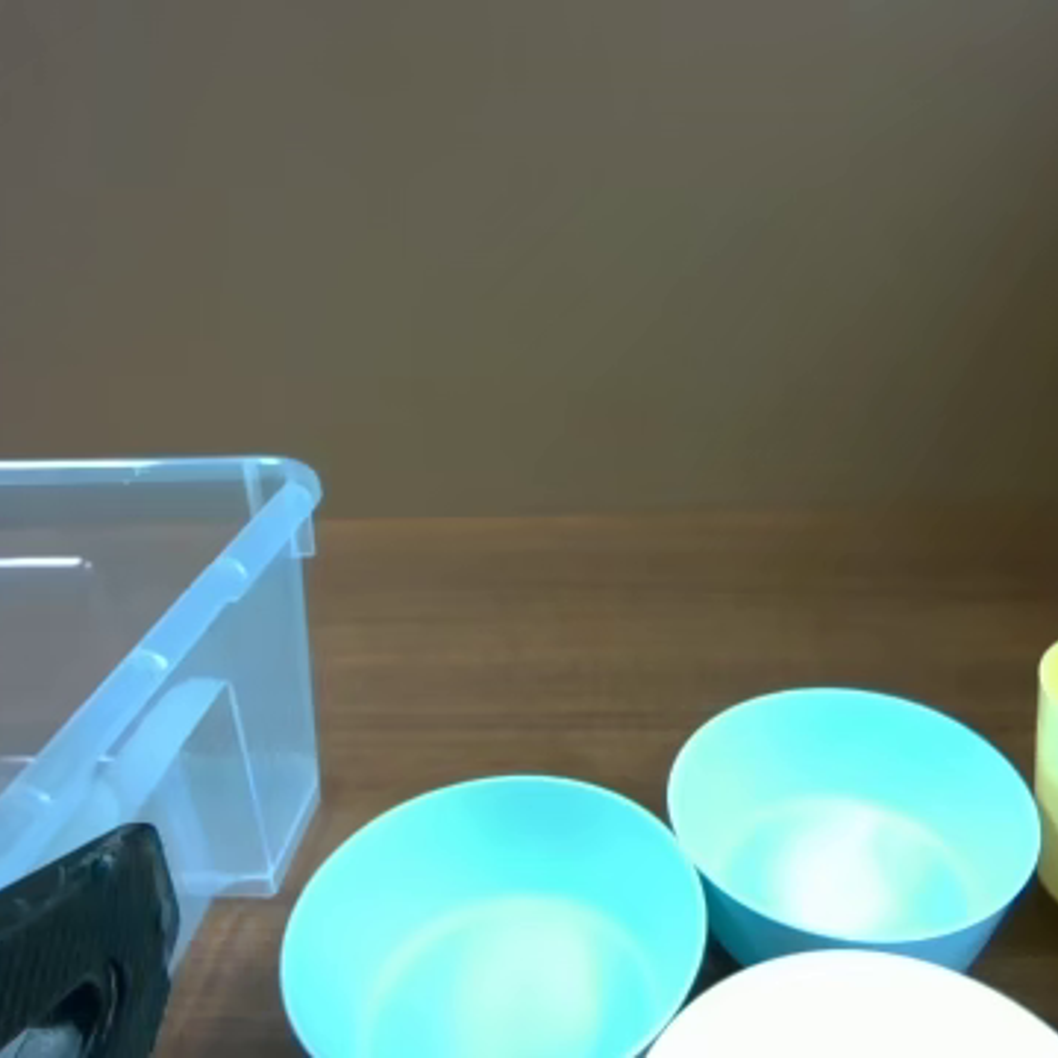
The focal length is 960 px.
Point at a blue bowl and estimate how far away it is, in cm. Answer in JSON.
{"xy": [495, 936], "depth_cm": 31.7}
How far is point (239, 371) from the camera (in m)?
0.588
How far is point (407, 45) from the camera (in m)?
0.515
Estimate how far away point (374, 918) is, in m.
0.298
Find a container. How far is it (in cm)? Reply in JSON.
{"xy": [51, 612], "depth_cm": 35.7}
